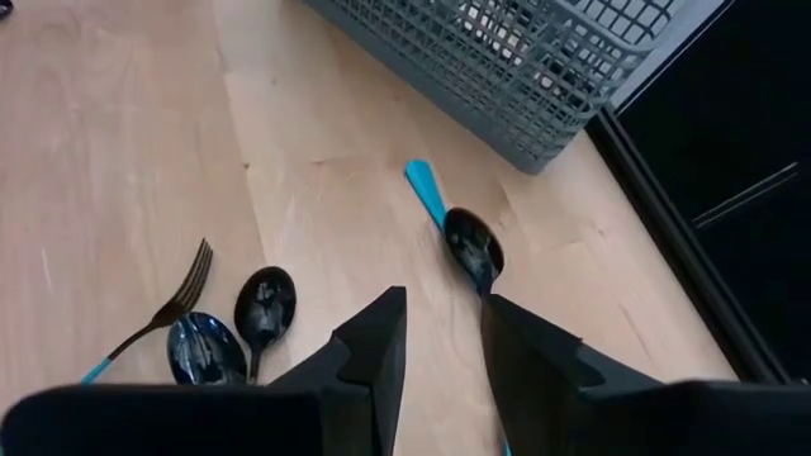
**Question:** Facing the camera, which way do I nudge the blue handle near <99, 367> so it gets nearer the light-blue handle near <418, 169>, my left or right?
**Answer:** left

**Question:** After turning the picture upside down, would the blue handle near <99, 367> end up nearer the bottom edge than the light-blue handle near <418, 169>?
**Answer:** no

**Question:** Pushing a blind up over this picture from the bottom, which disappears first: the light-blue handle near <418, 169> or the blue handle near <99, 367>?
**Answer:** the blue handle

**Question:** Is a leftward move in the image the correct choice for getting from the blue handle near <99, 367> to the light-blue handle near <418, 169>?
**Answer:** no

